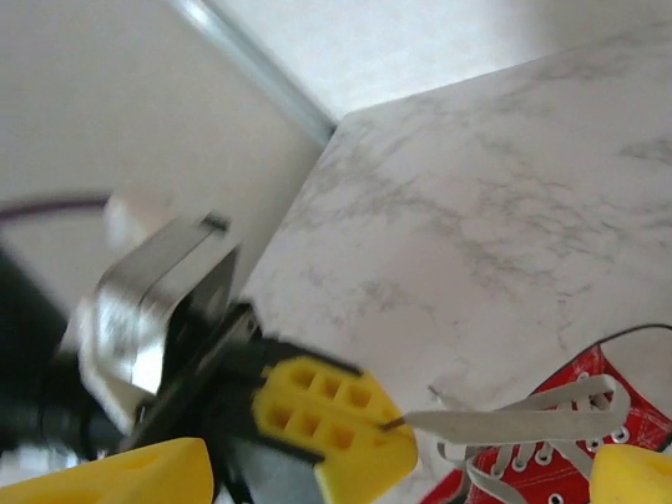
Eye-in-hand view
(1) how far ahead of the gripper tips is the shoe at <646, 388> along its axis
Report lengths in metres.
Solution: Roughly 0.160 m ahead of the tips.
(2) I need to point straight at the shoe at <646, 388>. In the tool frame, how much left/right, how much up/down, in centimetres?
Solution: Move 14.0 cm to the right and 10.3 cm down.
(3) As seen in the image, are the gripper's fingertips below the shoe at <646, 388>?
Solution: Yes.
